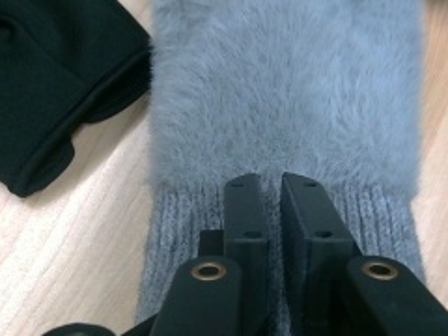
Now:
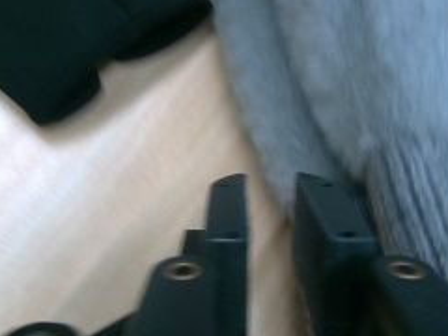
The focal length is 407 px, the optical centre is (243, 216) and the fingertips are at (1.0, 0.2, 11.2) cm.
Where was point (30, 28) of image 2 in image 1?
out of view
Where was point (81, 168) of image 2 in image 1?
[60, 230]
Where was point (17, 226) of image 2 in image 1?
[9, 291]
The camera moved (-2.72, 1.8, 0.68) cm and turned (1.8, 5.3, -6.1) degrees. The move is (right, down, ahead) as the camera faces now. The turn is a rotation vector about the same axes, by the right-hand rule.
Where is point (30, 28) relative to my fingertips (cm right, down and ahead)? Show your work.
In image 1: out of view, so can't triangulate
Depth by eye ≈ 13.1 cm
Right of the camera = (x - centre x) × depth / focal length = (30 - 243) × 13.1 / 407 = -6.9 cm
Down from the camera = (y - centre y) × depth / focal length = (28 - 216) × 13.1 / 407 = -6.1 cm
Offset = (right, down, depth) - fingertips = (-6.9, -6.1, 13.1) - (1.0, 0.2, 11.2) = (-7.9, -6.3, 1.9) cm
Between the fingers? no
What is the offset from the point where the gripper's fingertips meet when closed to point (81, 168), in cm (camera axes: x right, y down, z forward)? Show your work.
In image 1: (60, 230)
Lens distortion: small
Corrected for the turn = (60, 230) rotated by (-1.8, -5.3, 6.1) degrees = (11, 221)
Disparity in x = 11 - 81 = -70 px
Pixels from centre = 11 - 243 = -232 px
Depth = (focal length × move right - pixels from centre × move ahead) / disparity = (407 × (-2.72) - (-232) × 0.68) / (-70) = (-1107.04 - (-157.76)) / (-70) = -949.28 / (-70) = 13.6 cm
Right of the camera = (x - centre x) × depth / focal length = (81 - 243) × 13.6 / 407 = -5.4 cm
Down from the camera = (y - centre y) × depth / focal length = (168 - 216) × 13.6 / 407 = -1.6 cm
Offset = (right, down, depth) - fingertips = (-5.4, -1.6, 13.6) - (1.0, 0.2, 11.2) = (-6.4, -1.8, 2.4) cm
Between the fingers? no
